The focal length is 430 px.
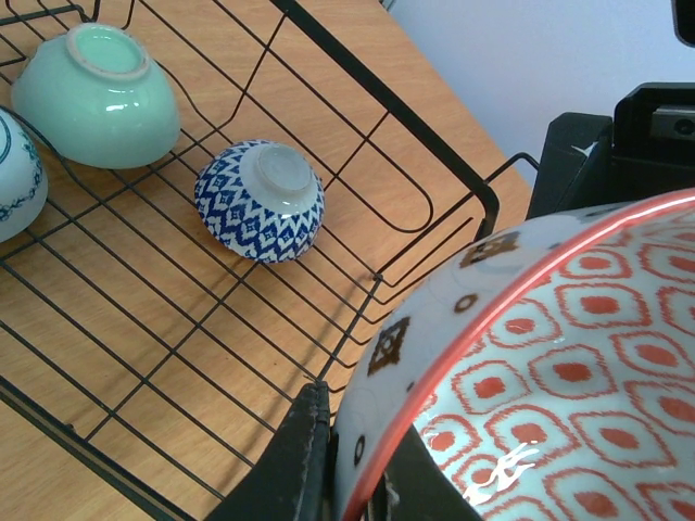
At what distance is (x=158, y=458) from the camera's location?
0.890ft

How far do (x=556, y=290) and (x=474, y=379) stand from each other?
3.5 centimetres

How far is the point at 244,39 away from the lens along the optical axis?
0.532 meters

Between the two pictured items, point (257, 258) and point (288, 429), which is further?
point (257, 258)

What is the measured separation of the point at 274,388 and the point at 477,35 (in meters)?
0.733

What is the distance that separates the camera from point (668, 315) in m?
0.110

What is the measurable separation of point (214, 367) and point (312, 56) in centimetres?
46.0

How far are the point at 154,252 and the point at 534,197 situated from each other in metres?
0.288

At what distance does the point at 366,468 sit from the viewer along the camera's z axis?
6.1 cm

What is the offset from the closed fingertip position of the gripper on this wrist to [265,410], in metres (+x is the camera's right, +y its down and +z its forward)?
(-0.060, 0.083, 0.227)

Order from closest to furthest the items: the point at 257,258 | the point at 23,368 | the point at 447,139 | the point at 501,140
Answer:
the point at 23,368 → the point at 257,258 → the point at 447,139 → the point at 501,140

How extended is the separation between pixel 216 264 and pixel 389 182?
0.885ft

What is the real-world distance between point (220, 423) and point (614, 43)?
76.3 cm

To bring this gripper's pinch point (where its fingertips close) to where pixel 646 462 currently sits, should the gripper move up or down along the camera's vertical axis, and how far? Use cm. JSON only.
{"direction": "down", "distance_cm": 2.9}

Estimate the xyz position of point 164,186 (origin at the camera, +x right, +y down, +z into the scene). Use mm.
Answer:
(-156, -62, 367)

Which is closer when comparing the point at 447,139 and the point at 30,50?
the point at 30,50

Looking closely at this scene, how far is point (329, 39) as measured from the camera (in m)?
0.338

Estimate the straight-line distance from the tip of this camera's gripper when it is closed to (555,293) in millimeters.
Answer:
63

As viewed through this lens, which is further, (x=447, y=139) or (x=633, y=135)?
(x=447, y=139)

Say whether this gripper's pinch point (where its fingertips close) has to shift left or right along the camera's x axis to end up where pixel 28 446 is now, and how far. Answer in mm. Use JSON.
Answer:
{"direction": "left", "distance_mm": 182}

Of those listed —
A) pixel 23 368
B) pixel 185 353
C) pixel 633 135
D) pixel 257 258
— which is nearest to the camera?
pixel 633 135

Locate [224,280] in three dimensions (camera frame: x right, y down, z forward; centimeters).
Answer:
(-10.0, 1.9, 35.4)

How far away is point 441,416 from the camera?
0.124 meters

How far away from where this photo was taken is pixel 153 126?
1.095ft

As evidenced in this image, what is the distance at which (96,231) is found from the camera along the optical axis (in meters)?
0.318

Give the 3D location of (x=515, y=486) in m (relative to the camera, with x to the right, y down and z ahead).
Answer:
(0.055, 0.074, 0.136)

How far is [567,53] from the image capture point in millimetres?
694
